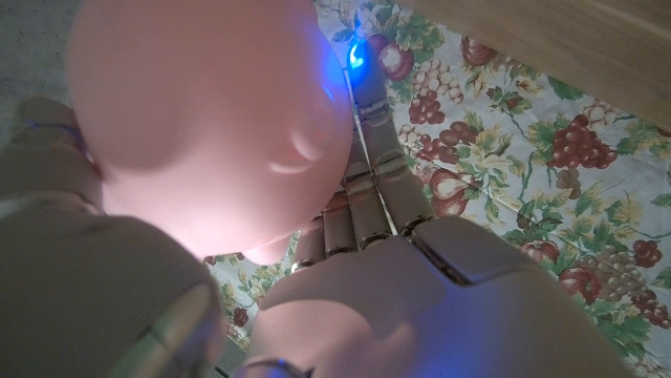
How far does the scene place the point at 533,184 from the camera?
0.398 meters

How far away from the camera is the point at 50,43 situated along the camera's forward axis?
62.5cm

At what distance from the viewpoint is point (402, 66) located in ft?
1.366

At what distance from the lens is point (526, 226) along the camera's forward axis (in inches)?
16.25

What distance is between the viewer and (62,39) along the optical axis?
63.0 centimetres

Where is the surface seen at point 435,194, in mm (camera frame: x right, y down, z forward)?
(200, 1, 444)

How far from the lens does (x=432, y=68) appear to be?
404 millimetres

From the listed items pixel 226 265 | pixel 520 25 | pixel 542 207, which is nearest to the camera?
pixel 520 25

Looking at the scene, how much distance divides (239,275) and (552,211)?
0.696m

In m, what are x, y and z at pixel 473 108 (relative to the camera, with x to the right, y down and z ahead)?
(0.244, -0.134, 0.399)

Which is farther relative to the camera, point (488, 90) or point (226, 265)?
point (226, 265)

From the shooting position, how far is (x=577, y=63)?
0.351m

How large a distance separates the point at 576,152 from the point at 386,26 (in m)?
0.362

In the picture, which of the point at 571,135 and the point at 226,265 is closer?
the point at 571,135

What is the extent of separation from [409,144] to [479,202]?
0.158 meters

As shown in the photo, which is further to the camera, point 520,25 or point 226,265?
point 226,265

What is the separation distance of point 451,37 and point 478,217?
290 millimetres

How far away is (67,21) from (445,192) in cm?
101.3

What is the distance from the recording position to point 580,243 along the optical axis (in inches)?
15.62

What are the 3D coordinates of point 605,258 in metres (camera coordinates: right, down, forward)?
(0.460, 0.099, 0.392)

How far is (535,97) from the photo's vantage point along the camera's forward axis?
373 millimetres

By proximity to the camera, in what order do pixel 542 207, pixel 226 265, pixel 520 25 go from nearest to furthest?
pixel 520 25 < pixel 542 207 < pixel 226 265

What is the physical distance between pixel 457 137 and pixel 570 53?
179 mm
